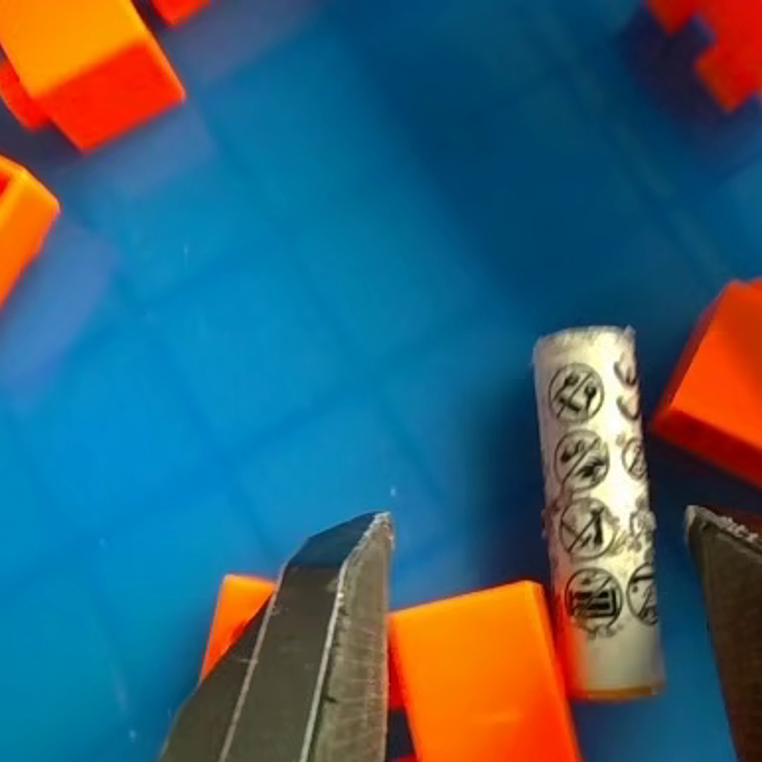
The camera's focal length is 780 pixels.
Can you estimate how long the battery located at (601, 512) is? Roughly is fine. Answer: Best guess, 5 cm.
Could you estimate how far the battery located at (601, 512) is from the camera? Roughly is fine. Answer: 10 cm from the camera.
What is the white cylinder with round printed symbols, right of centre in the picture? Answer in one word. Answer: Battery
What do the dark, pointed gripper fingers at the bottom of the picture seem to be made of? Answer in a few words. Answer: Dark grey metal
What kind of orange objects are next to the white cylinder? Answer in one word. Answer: Blocks
